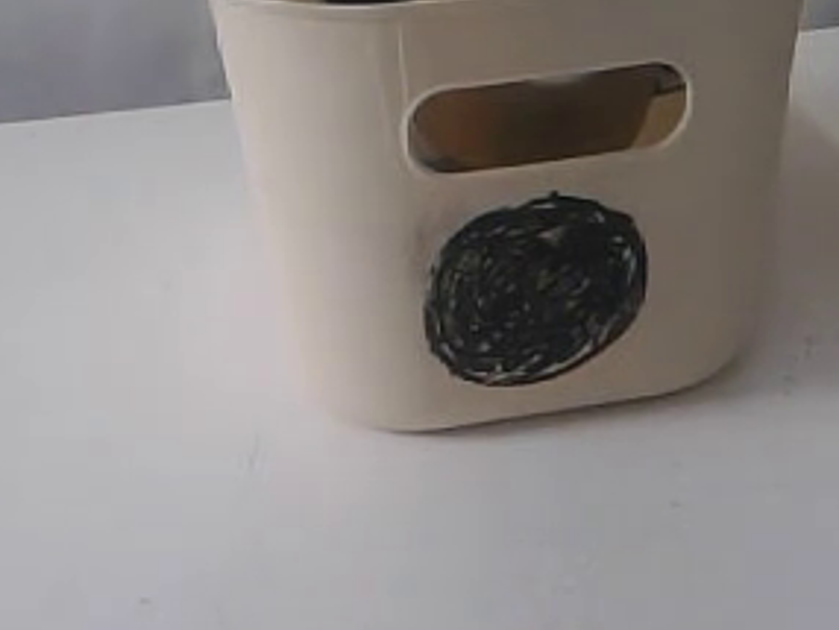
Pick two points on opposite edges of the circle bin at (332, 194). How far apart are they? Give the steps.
Real size ≈ 17.2 cm
Opposite edges: (241, 136), (791, 62)
Size in pixels = √((791 − 241)² + (136 − 62)²) = 555 px
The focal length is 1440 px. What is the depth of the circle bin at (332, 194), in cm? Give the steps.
Distance from the camera = focal length × real size / size in pixels = 1440 × 17.2 / 555 = 44.6 cm
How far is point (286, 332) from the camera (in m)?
0.563
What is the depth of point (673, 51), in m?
0.425
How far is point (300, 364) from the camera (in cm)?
52.4
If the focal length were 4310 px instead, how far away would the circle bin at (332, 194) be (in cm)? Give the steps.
Distance from the camera = focal length × real size / size in pixels = 4310 × 17.2 / 555 = 133.6 cm
